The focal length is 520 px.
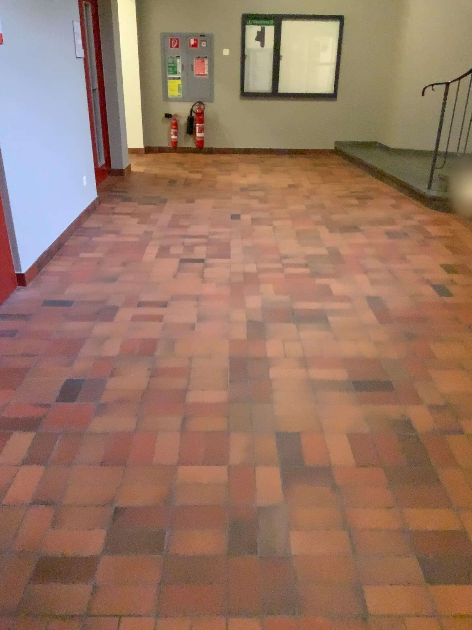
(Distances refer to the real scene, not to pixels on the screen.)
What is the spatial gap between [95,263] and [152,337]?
4.19ft

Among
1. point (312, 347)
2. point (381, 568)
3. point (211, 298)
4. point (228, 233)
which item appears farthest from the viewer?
point (228, 233)

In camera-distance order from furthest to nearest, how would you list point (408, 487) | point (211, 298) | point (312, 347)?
point (211, 298) → point (312, 347) → point (408, 487)

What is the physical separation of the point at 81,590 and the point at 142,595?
7.4 inches

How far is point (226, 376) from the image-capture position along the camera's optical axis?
2633 millimetres

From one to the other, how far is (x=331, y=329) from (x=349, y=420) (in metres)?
0.86

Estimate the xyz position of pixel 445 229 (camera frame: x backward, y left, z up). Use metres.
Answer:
(-4.98, -2.01, 0.76)

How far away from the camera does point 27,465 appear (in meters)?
2.03

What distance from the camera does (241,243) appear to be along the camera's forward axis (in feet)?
14.6

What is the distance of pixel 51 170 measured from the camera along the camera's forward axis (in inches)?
160

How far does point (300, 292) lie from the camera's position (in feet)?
11.7

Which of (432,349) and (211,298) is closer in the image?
(432,349)

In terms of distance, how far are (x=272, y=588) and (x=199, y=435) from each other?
76 cm

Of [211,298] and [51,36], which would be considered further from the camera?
[51,36]

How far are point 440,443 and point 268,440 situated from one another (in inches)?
28.3

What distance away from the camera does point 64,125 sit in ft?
14.4

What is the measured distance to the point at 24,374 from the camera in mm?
2607

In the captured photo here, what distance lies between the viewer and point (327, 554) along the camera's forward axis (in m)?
1.69

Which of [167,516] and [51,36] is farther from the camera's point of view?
[51,36]

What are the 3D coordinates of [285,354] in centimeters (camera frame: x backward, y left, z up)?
(-283, -27, -25)

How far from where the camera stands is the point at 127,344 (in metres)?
2.91

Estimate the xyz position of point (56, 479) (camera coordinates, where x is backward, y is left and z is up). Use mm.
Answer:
(-1961, 672, -646)

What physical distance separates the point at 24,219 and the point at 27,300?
1.86 feet
